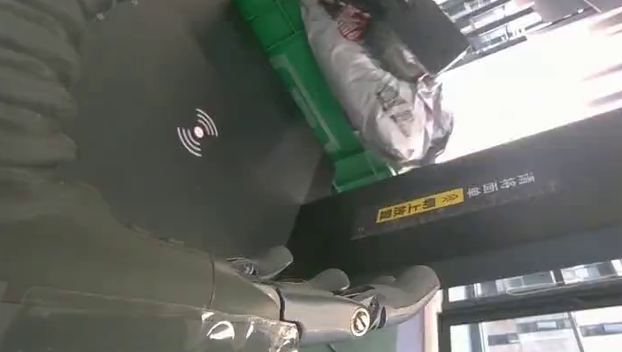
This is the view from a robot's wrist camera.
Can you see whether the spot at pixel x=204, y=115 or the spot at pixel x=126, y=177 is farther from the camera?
the spot at pixel x=204, y=115
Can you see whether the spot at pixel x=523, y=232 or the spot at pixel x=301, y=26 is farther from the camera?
the spot at pixel x=301, y=26
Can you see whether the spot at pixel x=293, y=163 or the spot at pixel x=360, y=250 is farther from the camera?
the spot at pixel x=293, y=163
